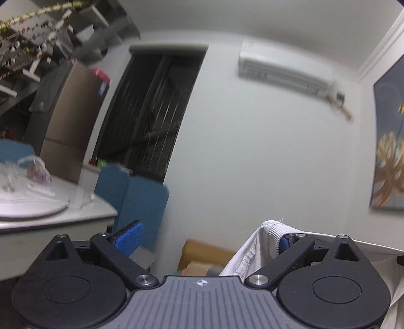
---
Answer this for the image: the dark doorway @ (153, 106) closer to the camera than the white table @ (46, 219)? No.
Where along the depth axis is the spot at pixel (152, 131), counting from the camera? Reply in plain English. 176 cm, roughly.
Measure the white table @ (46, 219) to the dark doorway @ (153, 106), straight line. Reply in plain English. Straight line: 155 cm.
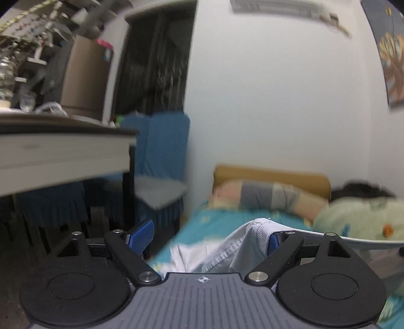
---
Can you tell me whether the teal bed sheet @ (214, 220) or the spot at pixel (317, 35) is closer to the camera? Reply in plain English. The teal bed sheet @ (214, 220) is closer.
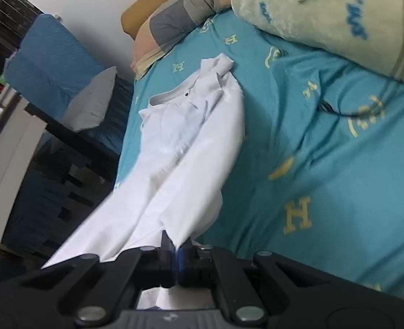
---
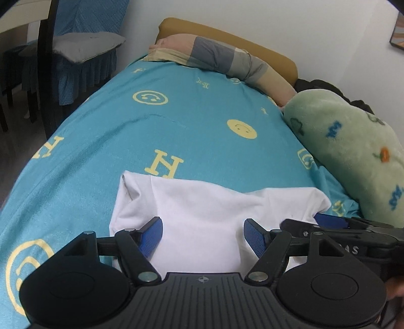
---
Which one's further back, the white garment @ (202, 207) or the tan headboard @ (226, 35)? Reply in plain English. The farther one is the tan headboard.
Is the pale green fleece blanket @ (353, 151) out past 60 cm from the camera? No.
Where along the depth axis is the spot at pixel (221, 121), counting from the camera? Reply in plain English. I'd say 38 cm.
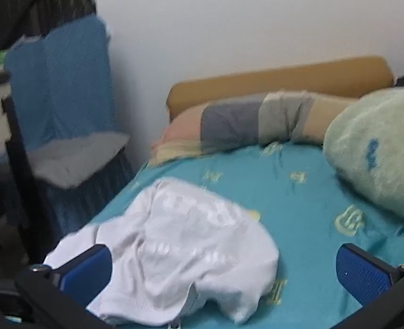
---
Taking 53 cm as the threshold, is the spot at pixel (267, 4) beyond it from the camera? Yes.
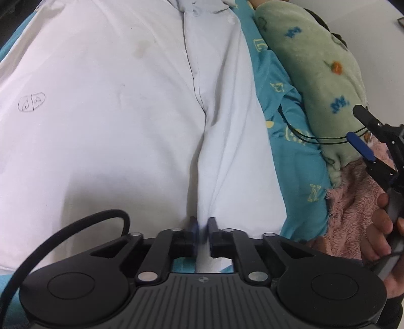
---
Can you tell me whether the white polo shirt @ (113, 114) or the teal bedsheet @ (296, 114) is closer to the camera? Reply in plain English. The white polo shirt, by the look of it.
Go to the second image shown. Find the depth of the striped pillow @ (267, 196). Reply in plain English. Looks like 93 cm.
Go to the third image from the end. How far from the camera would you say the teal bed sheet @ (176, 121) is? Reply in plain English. It's about 32 cm away.
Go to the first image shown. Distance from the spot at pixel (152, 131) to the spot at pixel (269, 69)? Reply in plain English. Best guess: 117 cm.
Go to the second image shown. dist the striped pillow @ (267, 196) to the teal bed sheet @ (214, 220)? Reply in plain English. 33 cm
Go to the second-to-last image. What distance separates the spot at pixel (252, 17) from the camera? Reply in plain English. Roughly 127 cm.
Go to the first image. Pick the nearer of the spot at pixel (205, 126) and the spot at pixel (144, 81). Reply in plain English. The spot at pixel (205, 126) is closer.
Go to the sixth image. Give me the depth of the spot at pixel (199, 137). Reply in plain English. I'd say 20 cm.
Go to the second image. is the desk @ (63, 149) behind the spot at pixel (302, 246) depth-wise Yes.
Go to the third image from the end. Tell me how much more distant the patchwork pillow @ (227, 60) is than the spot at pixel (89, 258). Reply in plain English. Something like 56 cm.
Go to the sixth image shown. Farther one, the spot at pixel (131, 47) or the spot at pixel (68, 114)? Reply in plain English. The spot at pixel (131, 47) is further away.
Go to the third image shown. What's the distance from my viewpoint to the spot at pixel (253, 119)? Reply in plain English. 52 cm or so.
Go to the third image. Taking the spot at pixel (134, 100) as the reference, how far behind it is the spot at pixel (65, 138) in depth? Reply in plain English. The gap is 15 cm.
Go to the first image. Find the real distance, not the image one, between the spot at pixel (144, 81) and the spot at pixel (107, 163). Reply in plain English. Estimated: 93 cm.
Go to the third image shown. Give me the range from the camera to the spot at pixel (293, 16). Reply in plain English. Close to 44 cm.
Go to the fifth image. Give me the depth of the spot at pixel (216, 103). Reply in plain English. Maybe 105 cm.
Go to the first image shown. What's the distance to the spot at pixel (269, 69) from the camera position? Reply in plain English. It's about 136 cm away.
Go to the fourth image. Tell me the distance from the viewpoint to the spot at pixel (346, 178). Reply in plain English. About 37 cm from the camera.
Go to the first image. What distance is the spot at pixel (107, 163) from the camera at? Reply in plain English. Depth: 169 cm.
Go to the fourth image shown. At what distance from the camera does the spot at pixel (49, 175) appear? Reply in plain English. Close to 16 cm.
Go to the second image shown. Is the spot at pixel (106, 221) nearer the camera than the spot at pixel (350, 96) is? No.
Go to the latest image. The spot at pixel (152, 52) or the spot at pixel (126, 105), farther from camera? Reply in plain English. The more distant is the spot at pixel (152, 52).
